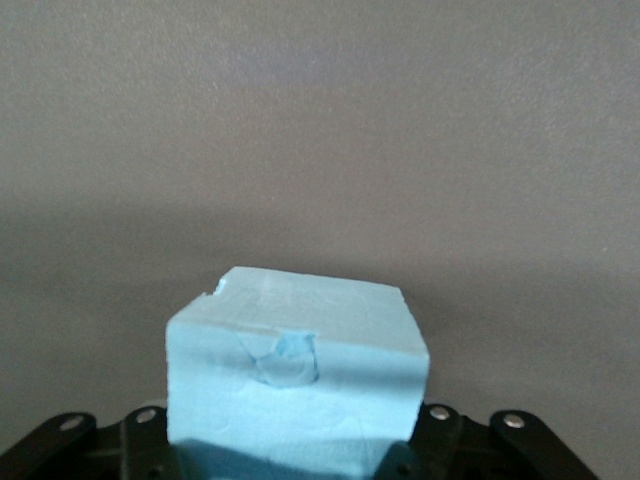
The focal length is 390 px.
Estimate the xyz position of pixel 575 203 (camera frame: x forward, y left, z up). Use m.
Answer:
(0.135, -0.089, 0.013)

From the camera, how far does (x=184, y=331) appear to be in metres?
0.089

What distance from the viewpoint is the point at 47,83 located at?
0.133 m

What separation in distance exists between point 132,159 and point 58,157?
2.7cm

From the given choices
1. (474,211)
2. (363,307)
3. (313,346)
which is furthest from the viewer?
(474,211)

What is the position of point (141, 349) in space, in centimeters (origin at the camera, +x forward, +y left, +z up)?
(15.0, 7.0, -4.2)

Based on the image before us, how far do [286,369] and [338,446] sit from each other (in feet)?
0.078

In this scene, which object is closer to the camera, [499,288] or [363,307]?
[363,307]

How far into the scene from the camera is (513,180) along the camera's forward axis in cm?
13.4

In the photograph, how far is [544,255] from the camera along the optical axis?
139mm

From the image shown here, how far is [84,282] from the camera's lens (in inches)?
5.73

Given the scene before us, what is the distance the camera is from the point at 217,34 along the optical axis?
0.423 feet

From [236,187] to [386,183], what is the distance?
2.09 inches

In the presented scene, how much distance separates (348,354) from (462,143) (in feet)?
0.279

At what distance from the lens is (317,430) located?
93 millimetres

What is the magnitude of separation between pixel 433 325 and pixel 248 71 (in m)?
0.112

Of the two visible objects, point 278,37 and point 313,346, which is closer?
point 313,346

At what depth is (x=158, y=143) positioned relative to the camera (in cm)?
13.6

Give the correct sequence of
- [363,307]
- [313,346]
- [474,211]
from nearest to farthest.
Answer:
1. [313,346]
2. [363,307]
3. [474,211]

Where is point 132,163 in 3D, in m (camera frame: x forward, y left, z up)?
(0.137, 0.068, 0.028)

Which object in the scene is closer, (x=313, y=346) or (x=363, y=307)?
(x=313, y=346)

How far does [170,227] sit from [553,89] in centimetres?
14.1

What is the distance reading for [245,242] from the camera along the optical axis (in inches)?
5.56
